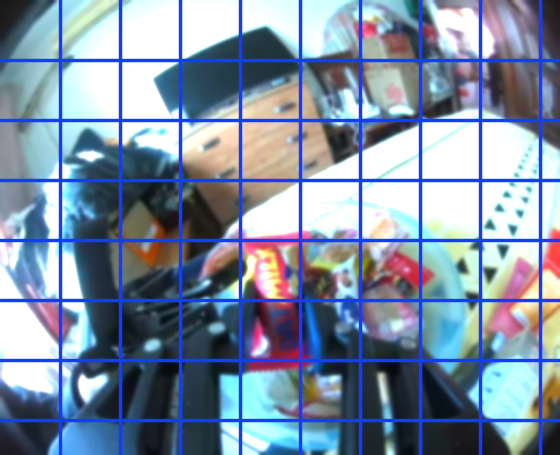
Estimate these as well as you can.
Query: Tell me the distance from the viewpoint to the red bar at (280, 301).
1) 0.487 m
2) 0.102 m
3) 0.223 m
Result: 2)
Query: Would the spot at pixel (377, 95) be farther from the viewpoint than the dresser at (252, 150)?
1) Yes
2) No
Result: 1)
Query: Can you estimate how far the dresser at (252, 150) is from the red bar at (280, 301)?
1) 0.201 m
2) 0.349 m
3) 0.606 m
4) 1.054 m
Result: 4)
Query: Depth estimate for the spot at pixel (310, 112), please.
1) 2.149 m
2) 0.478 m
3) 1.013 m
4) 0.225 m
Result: 3)
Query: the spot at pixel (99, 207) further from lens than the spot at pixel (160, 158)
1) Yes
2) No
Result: 2)
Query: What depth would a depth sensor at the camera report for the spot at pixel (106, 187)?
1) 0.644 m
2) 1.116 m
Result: 1)
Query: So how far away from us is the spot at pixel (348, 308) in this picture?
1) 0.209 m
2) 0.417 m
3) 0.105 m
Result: 1)
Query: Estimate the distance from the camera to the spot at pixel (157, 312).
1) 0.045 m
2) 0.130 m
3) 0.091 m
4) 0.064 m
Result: 2)
